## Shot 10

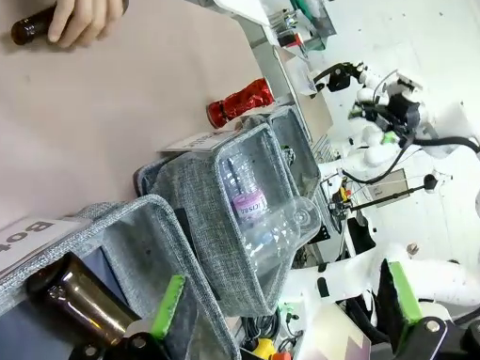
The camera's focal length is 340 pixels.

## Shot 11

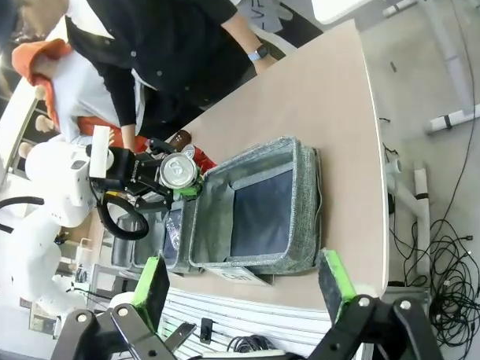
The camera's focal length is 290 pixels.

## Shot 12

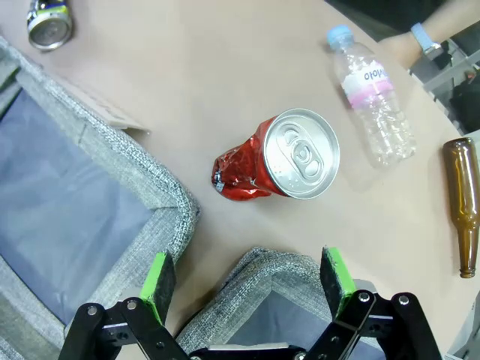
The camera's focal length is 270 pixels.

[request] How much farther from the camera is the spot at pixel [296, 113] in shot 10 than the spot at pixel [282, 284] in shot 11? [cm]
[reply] 43.9
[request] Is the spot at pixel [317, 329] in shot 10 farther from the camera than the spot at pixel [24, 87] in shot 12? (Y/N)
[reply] Y
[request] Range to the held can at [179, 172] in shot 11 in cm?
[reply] 46.4
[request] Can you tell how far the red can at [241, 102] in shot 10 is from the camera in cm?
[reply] 61.6
